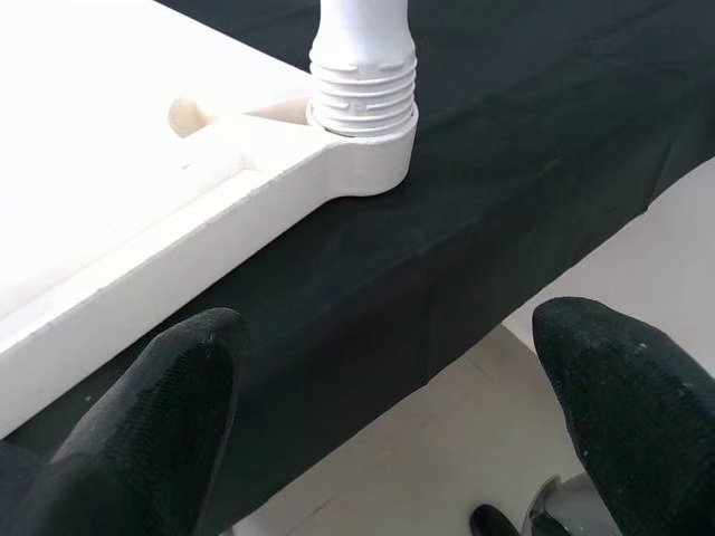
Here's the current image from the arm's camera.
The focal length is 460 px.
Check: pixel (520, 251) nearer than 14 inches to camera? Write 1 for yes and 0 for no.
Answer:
1
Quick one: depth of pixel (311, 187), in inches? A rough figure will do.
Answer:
8 inches
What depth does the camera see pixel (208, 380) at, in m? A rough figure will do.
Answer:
0.08 metres
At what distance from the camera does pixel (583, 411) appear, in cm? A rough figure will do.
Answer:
8 centimetres
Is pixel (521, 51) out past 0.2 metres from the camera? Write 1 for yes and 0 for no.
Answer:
1
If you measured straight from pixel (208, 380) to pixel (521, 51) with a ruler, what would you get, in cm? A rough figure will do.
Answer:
36 centimetres
